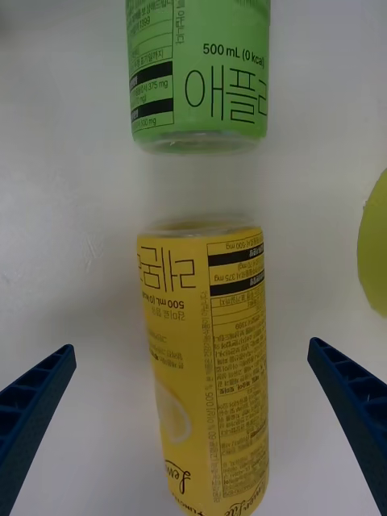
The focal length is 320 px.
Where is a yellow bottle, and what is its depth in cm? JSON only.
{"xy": [205, 301], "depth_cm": 13.6}
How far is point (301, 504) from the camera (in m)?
0.272
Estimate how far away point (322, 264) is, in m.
0.228
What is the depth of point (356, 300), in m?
0.245
